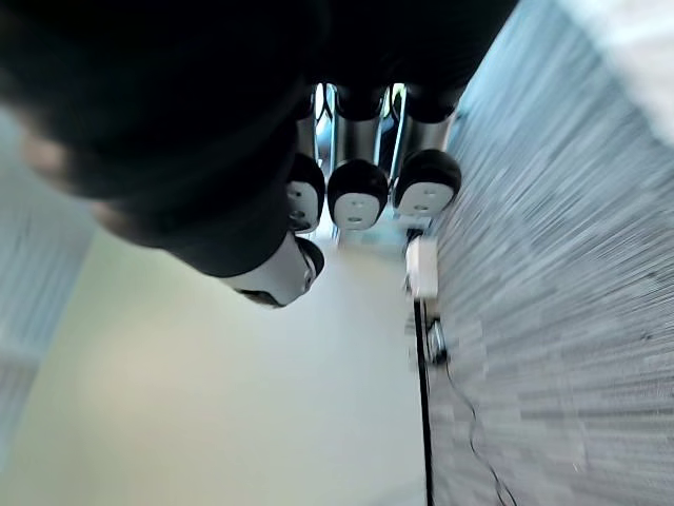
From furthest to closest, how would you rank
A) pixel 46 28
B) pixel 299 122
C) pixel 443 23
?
1. pixel 299 122
2. pixel 443 23
3. pixel 46 28

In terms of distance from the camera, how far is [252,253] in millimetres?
85

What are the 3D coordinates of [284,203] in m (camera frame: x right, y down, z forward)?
(-0.011, -0.016, 0.083)

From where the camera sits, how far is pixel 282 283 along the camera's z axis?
0.354 ft

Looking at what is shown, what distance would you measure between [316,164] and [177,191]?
59mm

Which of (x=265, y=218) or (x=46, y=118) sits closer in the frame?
(x=46, y=118)

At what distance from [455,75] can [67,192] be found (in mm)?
93

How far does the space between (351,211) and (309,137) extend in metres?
0.029

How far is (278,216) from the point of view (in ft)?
0.268

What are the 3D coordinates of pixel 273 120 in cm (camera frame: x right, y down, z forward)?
(-1.1, -2.8, 6.1)

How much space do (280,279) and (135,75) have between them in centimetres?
6.9

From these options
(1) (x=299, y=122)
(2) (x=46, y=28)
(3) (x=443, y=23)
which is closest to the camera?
(2) (x=46, y=28)

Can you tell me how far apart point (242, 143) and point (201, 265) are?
0.039m

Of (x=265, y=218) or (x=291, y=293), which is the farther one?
(x=291, y=293)

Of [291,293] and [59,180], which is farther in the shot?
[291,293]

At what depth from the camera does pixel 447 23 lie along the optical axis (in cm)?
7.0

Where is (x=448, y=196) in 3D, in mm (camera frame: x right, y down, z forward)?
(42, -24, 112)

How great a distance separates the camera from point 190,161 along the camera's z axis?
0.057 metres

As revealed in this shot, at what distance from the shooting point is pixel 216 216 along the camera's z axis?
0.226ft

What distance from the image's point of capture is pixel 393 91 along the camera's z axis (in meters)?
0.108

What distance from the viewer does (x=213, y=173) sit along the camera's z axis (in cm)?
6.1

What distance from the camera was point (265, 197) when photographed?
0.238 feet

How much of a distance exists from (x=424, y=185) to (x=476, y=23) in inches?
1.83
